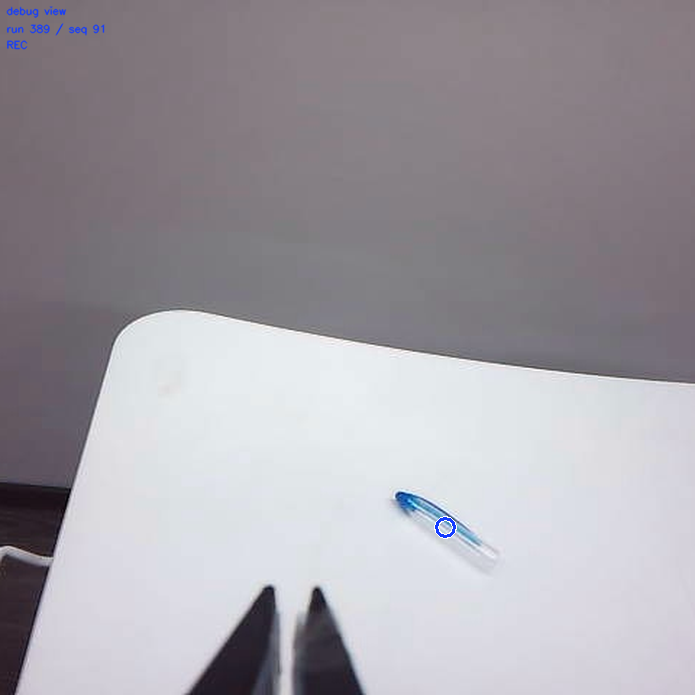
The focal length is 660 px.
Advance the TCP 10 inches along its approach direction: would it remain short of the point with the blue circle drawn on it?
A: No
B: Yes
A
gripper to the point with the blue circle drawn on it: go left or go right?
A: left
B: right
B
